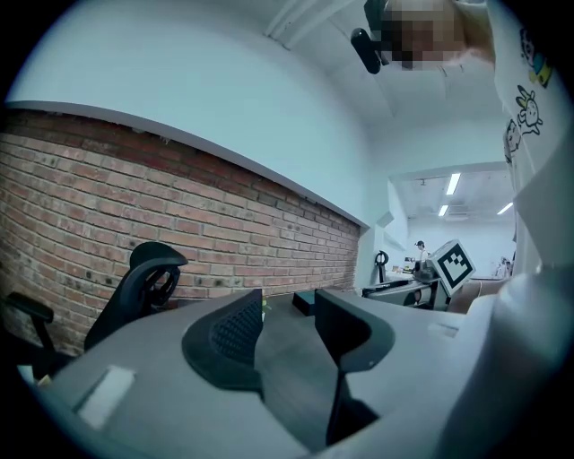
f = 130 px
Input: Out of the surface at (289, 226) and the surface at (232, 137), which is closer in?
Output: The surface at (232, 137) is closest.
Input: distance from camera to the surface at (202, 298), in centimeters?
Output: Depth: 52.8 cm.
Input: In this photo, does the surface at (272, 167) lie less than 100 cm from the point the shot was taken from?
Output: yes
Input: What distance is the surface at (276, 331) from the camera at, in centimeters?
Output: It's 42.9 cm away.
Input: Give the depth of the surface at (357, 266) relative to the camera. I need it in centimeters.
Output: About 147.9 cm.
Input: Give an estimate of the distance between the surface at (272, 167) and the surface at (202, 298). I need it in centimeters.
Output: Close to 70.8 cm.
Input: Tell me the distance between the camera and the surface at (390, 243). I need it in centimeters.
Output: Approximately 272.9 cm.
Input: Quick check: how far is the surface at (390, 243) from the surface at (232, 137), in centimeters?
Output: Around 355.2 cm.
